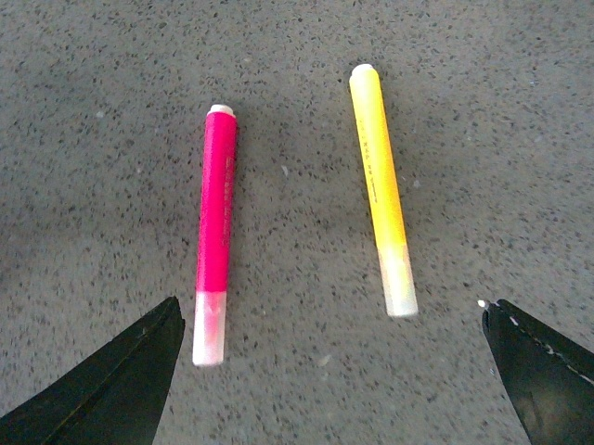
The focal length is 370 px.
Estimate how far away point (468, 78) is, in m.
0.20
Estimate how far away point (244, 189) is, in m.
0.20
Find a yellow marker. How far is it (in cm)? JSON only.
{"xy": [366, 88], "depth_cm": 18.8}
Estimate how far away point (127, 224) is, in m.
0.19
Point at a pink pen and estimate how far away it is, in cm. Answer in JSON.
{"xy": [221, 122], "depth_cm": 18.6}
